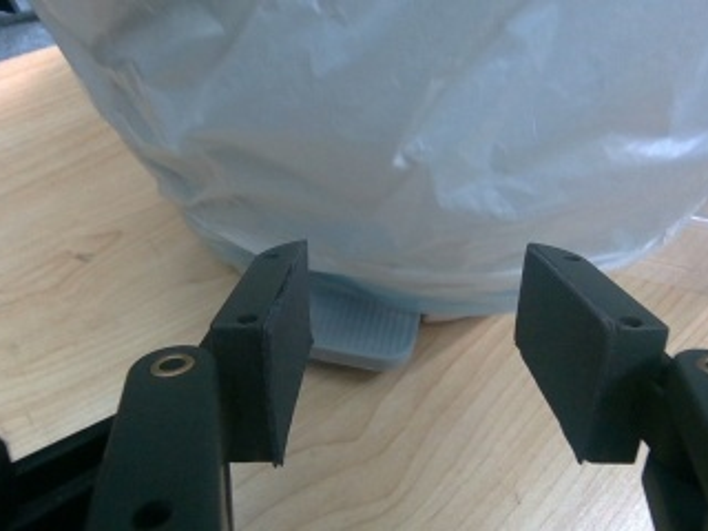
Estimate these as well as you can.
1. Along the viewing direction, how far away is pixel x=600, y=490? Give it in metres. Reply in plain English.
From where the picture was taken, pixel x=600, y=490 is about 0.187 m away.
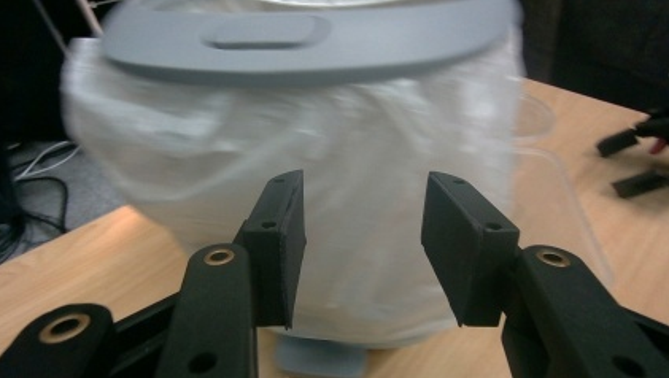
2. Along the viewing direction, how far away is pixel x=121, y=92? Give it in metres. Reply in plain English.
From where the picture was taken, pixel x=121, y=92 is about 0.133 m away.
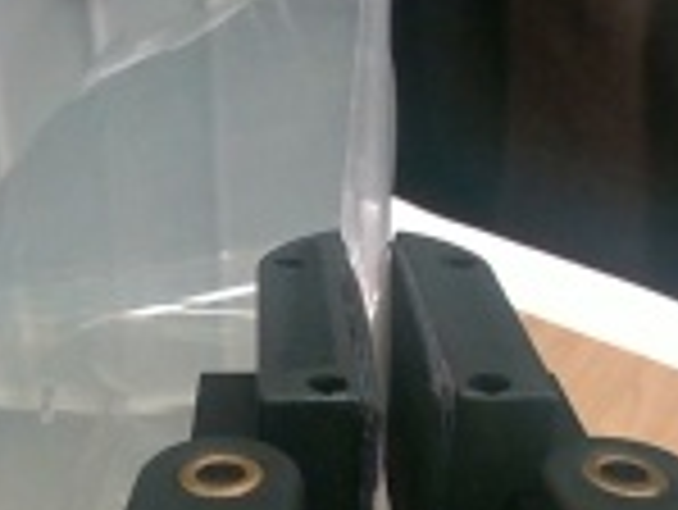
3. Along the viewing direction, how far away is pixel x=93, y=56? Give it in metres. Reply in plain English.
From where the picture was taken, pixel x=93, y=56 is about 0.279 m away.
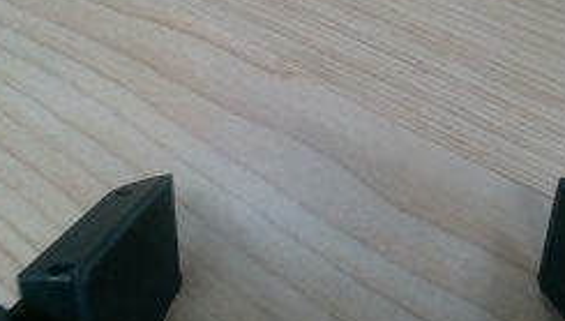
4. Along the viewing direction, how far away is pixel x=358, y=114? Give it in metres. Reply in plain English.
From where the picture was taken, pixel x=358, y=114 is about 0.124 m away.
